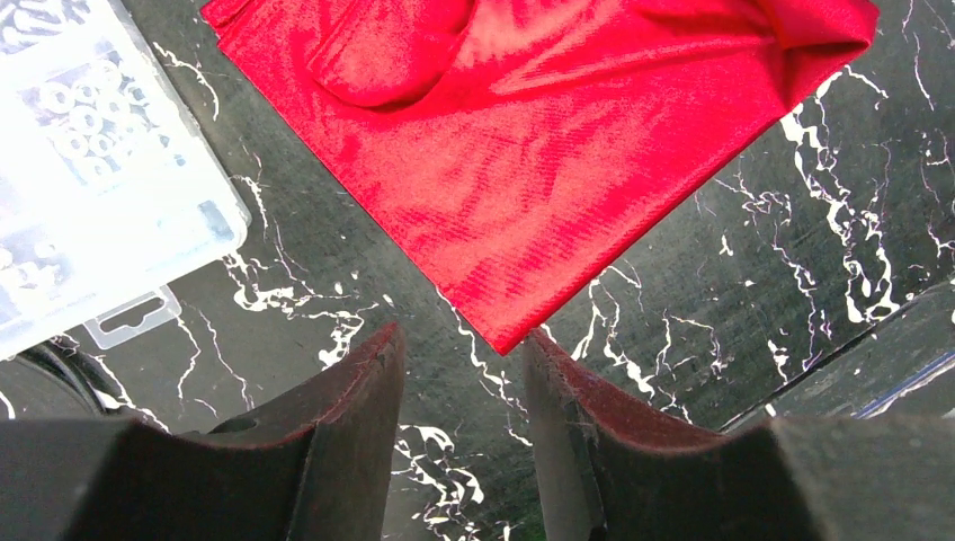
### Which side would I find the cloth located at (518, 123) on relative to my fingers, left or right?
Right

